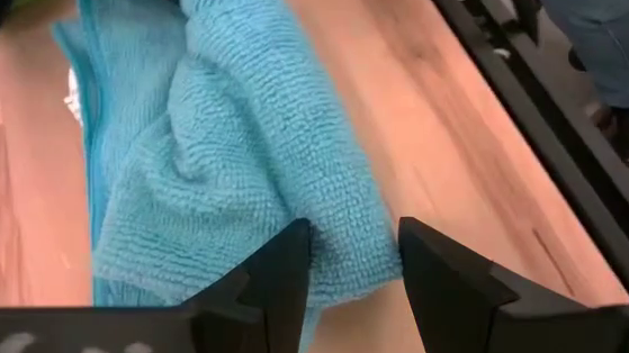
Seen from the camera, the surface at column 134, row 256 lies at a depth of 11.7 centimetres.
In camera coordinates, the surface at column 402, row 169 has a depth of 13.3 centimetres.
From where the picture was taken, the surface at column 97, row 220 is about 13.5 centimetres away.
The Euclidean distance from the surface at column 319, row 17 to the surface at column 483, row 127 measures 8.3 centimetres.
